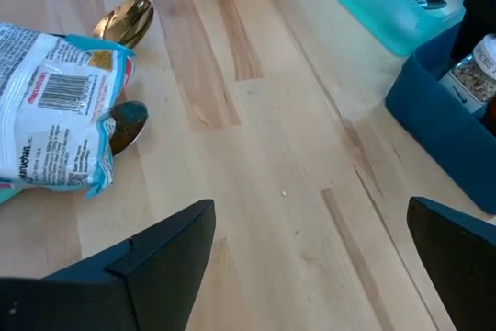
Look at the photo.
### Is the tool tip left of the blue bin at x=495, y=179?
yes

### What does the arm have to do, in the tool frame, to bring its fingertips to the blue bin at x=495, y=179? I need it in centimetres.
Shift 17.5 cm right, 5.3 cm down and 15.3 cm forward.

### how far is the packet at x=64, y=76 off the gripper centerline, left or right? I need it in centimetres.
Maybe 15.8 cm left.

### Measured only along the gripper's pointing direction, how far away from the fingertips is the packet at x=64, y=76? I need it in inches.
4.1 in more.

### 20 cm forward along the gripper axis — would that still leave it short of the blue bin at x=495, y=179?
no

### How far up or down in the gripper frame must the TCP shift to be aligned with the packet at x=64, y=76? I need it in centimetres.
The up/down offset of the packet at x=64, y=76 from the tool axis, in the gripper frame, is 4.1 cm up.

